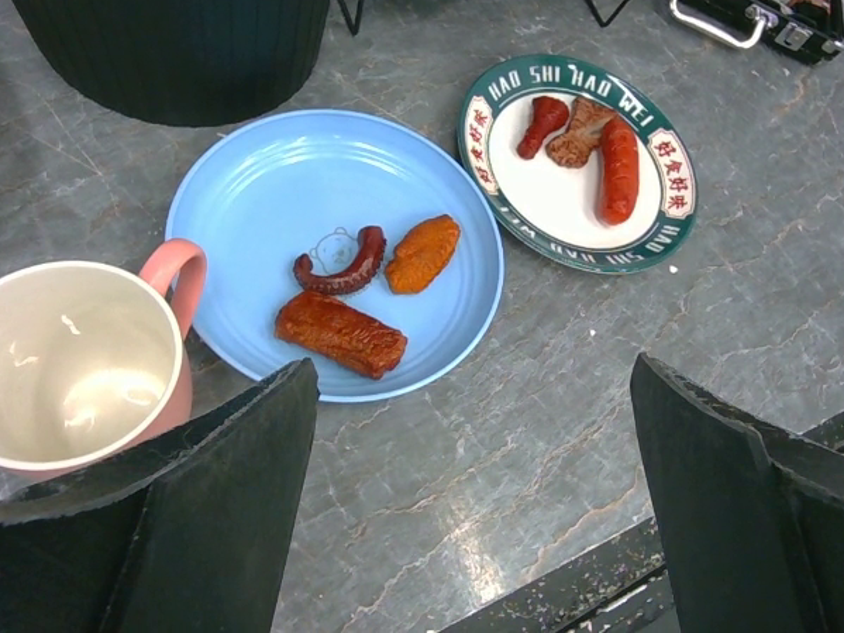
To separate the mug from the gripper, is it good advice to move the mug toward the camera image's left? yes
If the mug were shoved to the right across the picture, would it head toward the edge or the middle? the middle
